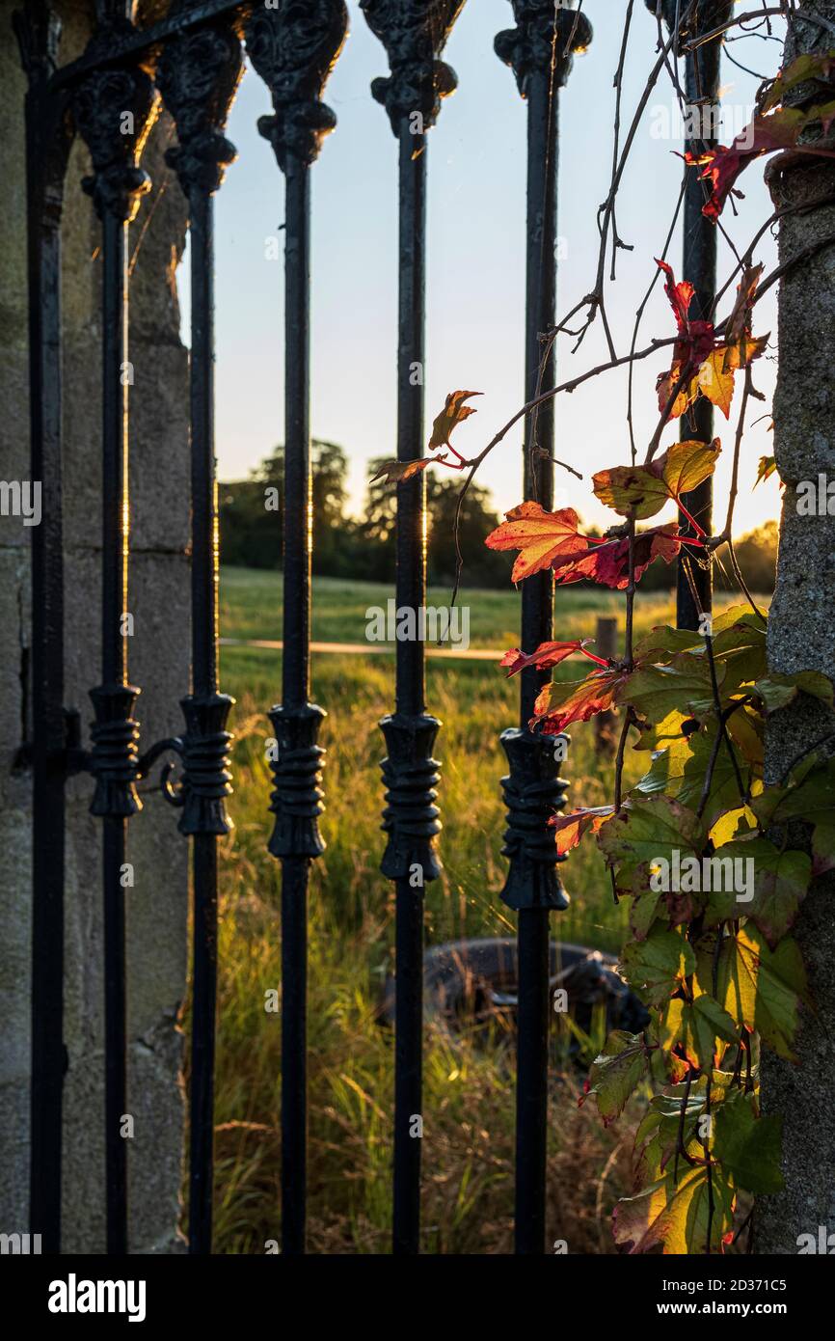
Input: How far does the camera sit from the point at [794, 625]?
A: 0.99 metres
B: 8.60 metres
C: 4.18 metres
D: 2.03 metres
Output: D
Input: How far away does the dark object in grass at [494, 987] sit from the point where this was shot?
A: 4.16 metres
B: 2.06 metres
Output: A
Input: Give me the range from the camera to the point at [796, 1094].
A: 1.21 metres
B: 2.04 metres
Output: B
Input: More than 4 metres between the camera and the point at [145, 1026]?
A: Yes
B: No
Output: B
